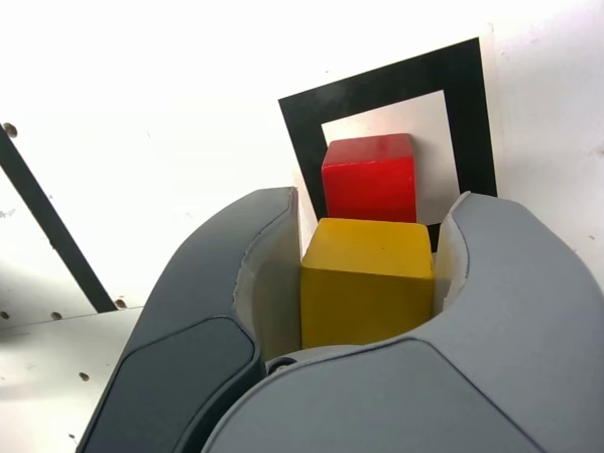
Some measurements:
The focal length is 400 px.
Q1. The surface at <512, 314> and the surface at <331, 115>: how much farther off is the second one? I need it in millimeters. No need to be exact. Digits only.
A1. 138

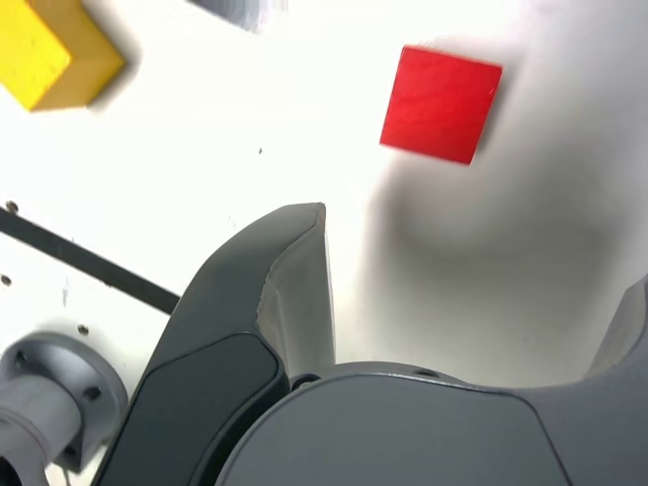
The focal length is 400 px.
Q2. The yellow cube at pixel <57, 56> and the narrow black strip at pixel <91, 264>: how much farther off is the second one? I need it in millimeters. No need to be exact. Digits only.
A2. 94

